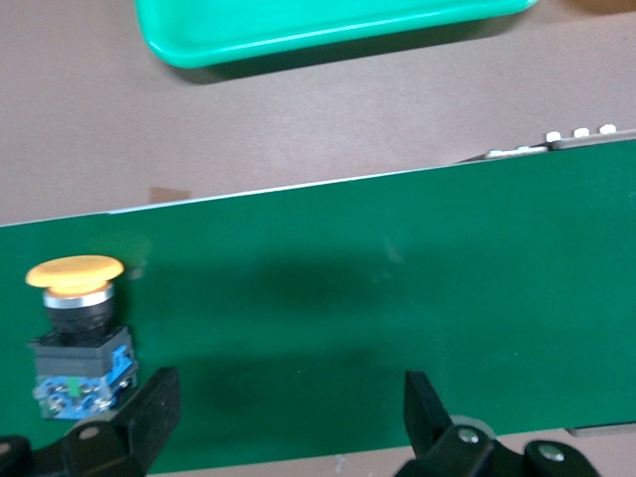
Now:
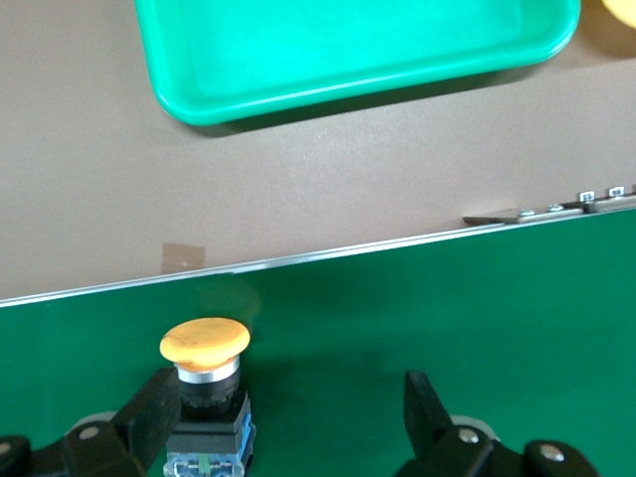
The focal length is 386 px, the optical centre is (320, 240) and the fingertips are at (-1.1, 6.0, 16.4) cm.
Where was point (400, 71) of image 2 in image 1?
[382, 18]
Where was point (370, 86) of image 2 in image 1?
[351, 33]
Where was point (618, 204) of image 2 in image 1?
[580, 141]
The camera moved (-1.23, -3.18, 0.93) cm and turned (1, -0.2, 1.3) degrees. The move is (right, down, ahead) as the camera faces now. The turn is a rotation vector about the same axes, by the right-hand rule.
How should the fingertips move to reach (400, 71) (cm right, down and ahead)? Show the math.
Same point in image 1: (382, 18)
Lens distortion: small
With the camera's turn undone = (382, 18) rotated by (-1, 0.2, -1.3) degrees = (378, 25)
Disparity in y = 25 - 71 = -46 px
Pixels from centre = 25 - 240 = -215 px
Depth = (focal length * move down - pixels from centre * move ahead) / disparity = (386 * (-3.18) - (-215) * 0.93) / (-46) = (-1227.48 - (-199.95)) / (-46) = -1027.53 / (-46) = 22.3 cm
Right of the camera = (x - centre x) * depth / focal length = (400 - 320) * 22.3 / 386 = 4.6 cm
Down from the camera = (y - centre y) * depth / focal length = (71 - 240) * 22.3 / 386 = -9.8 cm
From the fingertips = (right, down, depth) - fingertips = (4.6, -9.8, 22.3) - (-1.1, 6.0, 16.4) = (5.7, -15.8, 5.9) cm
Between the fingers? no
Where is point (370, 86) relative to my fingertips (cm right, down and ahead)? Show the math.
Same point in image 1: (351, 33)
Lens distortion: small
With the camera's turn undone = (351, 33) rotated by (-1, 0.2, -1.3) degrees = (347, 41)
Disparity in y = 41 - 86 = -45 px
Pixels from centre = 41 - 240 = -199 px
Depth = (focal length * move down - pixels from centre * move ahead) / disparity = (386 * (-3.18) - (-199) * 0.93) / (-45) = (-1227.48 - (-185.07)) / (-45) = -1042.41 / (-45) = 23.2 cm
Right of the camera = (x - centre x) * depth / focal length = (370 - 320) * 23.2 / 386 = 3.0 cm
Down from the camera = (y - centre y) * depth / focal length = (86 - 240) * 23.2 / 386 = -9.3 cm
From the fingertips = (right, down, depth) - fingertips = (3.0, -9.3, 23.2) - (-1.1, 6.0, 16.4) = (4.1, -15.3, 6.8) cm
Between the fingers? no
